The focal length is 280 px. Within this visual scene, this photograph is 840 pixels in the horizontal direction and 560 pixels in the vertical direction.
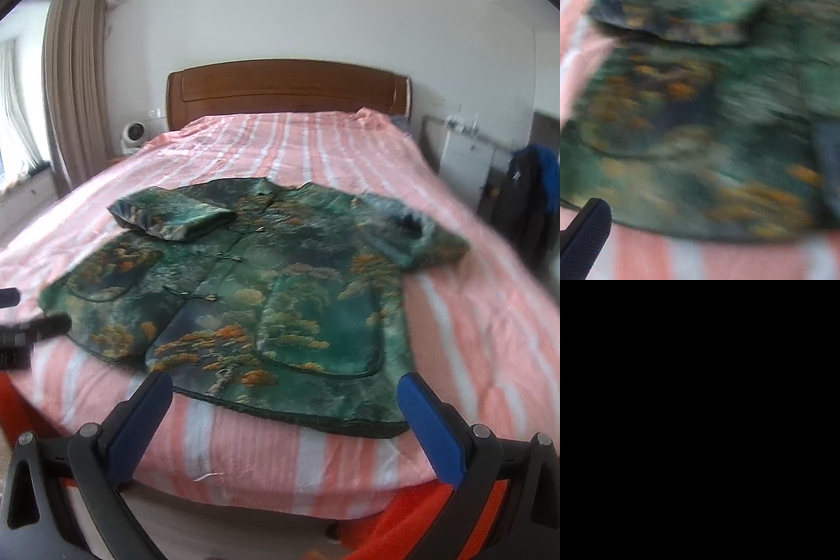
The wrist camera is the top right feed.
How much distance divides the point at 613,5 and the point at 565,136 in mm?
240

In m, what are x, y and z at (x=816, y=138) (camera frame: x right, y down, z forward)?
(0.130, 0.000, 0.295)

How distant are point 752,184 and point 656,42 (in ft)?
0.91

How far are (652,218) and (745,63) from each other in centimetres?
24.2

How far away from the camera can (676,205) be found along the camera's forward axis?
0.886 ft

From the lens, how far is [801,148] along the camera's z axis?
11.38 inches

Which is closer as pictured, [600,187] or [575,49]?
[600,187]

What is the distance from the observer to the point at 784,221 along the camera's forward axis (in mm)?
245

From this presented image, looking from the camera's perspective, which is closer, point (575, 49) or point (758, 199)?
point (758, 199)

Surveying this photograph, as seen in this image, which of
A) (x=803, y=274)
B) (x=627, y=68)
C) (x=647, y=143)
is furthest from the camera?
(x=627, y=68)

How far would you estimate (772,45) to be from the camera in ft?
1.32

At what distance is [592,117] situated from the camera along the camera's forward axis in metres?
0.33

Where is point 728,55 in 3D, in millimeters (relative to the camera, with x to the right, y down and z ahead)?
(40, -121, 389)

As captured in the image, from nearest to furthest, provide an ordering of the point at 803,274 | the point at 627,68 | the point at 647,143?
the point at 803,274 → the point at 647,143 → the point at 627,68

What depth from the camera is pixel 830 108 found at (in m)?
0.32

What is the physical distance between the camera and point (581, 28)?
464 millimetres

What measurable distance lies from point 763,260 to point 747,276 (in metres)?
0.02

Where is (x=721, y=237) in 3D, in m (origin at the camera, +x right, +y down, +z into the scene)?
(0.019, 0.093, 0.254)

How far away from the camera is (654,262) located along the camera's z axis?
26.3cm

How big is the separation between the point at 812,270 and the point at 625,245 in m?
0.19

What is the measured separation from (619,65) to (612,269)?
274mm

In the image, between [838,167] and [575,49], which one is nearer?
[838,167]

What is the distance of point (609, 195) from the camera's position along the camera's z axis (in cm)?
27.7
